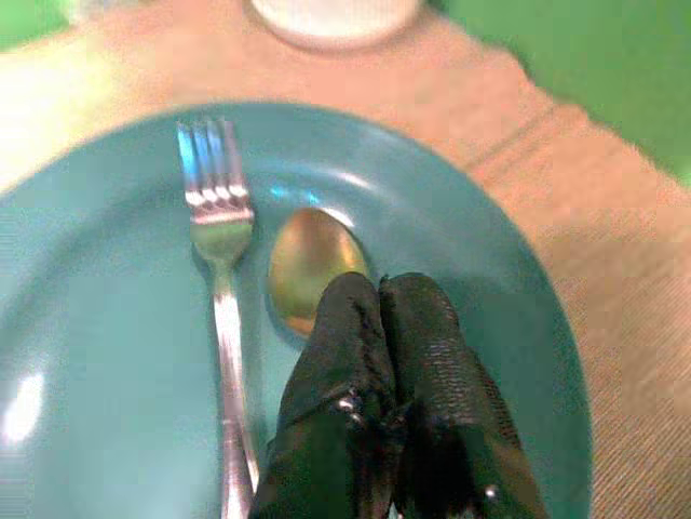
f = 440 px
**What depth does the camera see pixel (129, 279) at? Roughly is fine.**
17 centimetres

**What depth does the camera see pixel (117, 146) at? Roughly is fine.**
17 centimetres

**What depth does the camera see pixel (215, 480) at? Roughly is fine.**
14 centimetres

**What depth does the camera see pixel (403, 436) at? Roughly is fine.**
6 centimetres

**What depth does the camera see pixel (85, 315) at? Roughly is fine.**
16 centimetres

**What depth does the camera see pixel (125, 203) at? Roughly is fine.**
17 centimetres

